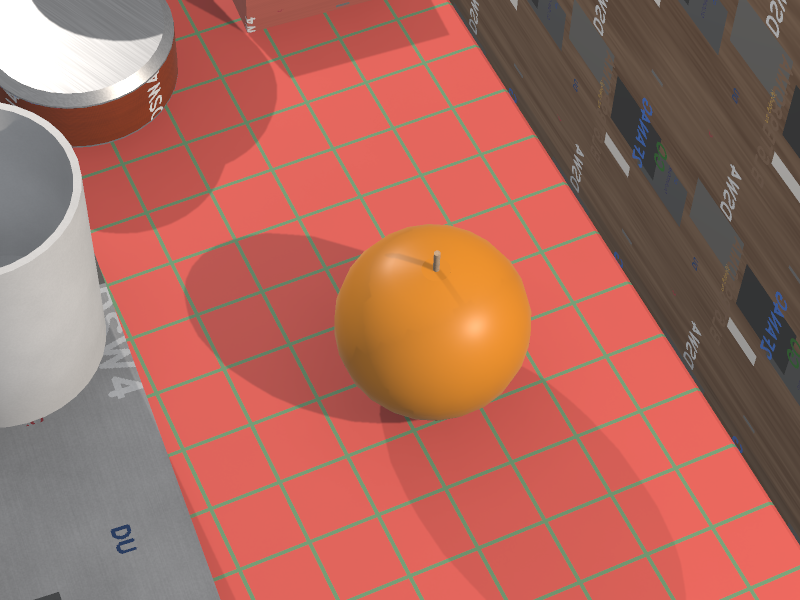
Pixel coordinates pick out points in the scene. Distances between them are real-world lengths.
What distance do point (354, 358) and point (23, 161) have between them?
150 millimetres

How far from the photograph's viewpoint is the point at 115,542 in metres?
0.788

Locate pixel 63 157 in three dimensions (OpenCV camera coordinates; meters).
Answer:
(-0.126, -0.054, 0.777)

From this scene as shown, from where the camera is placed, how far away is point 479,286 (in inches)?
30.71

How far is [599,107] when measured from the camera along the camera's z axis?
1375mm

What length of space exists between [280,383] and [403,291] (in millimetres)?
84

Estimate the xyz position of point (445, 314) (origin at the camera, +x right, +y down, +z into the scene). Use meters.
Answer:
(0.017, 0.005, 0.773)

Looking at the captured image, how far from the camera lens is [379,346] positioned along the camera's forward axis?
778mm

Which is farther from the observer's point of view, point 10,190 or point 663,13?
point 663,13

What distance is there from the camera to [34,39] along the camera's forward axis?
2.907 feet

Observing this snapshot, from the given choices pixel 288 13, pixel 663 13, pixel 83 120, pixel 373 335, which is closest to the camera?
pixel 373 335

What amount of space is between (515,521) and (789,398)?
49.3cm

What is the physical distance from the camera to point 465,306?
0.775m

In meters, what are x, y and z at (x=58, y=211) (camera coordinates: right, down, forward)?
(-0.135, -0.035, 0.819)

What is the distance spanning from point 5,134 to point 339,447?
0.178m

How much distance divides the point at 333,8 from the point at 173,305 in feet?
0.581

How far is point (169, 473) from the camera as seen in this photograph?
0.805 m

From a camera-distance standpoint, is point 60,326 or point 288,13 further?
point 288,13

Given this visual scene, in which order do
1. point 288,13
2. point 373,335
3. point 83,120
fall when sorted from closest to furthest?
point 373,335
point 83,120
point 288,13

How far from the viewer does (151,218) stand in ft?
2.887

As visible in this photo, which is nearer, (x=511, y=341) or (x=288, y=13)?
(x=511, y=341)

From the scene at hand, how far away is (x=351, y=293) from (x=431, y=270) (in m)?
0.033

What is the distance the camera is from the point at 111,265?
2.839ft
